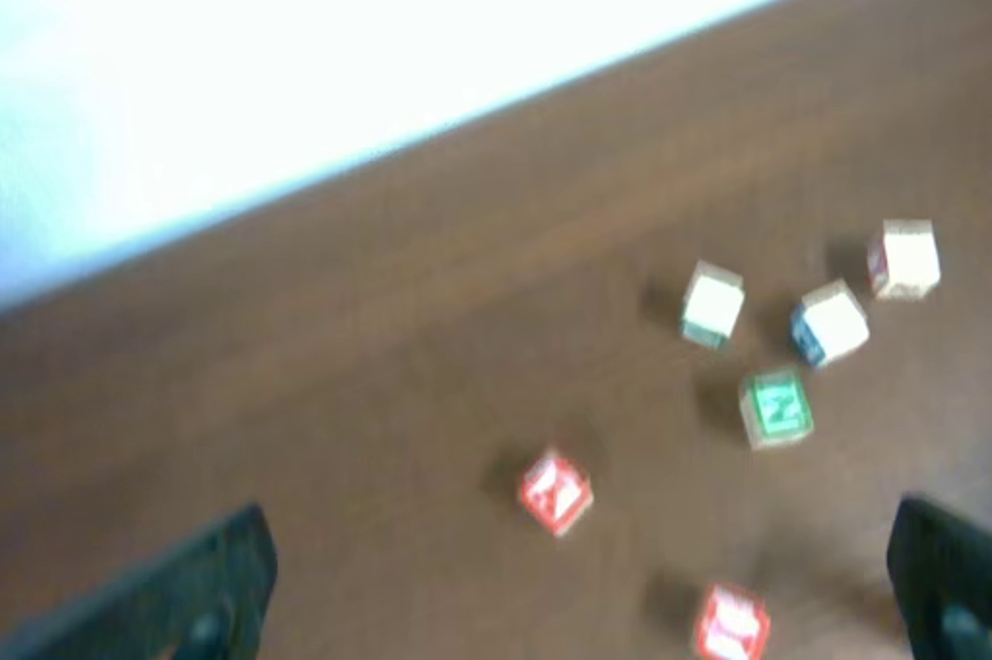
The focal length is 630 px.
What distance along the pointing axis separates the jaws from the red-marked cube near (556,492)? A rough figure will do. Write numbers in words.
eight inches
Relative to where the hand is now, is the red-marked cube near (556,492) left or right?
left
